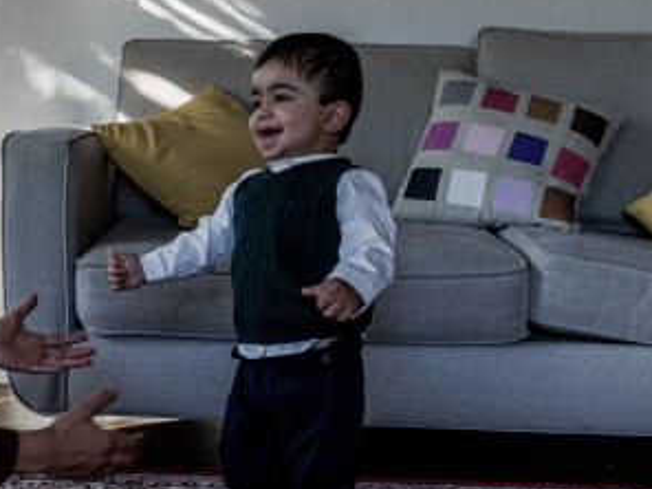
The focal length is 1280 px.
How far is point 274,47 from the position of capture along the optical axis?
6.02 feet

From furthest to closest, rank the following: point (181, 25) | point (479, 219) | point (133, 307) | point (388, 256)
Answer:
point (181, 25), point (479, 219), point (133, 307), point (388, 256)

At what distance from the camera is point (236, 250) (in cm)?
185

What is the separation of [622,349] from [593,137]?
0.65 metres

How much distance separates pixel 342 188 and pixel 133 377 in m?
0.84

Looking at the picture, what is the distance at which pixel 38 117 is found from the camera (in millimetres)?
3476

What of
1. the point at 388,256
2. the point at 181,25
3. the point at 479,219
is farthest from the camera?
the point at 181,25

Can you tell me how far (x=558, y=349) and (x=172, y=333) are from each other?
736mm

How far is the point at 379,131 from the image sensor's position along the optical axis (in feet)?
10.2

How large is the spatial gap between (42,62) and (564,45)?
1.37 m

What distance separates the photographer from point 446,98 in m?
3.03

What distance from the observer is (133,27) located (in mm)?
3452

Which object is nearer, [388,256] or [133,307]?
[388,256]

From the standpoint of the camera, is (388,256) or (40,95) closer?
(388,256)

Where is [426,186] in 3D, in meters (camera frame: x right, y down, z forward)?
(0.22, -0.13, 2.89)

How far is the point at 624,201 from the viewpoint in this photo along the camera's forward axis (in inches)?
121

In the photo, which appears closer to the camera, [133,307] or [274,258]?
[274,258]

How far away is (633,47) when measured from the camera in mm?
3165

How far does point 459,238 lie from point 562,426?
41cm

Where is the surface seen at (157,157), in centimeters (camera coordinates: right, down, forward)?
(-37, -19, 281)

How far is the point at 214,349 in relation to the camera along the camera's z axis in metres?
2.43

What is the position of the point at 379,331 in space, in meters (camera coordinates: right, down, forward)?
(0.10, 0.17, 2.46)

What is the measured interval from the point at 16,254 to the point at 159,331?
323mm
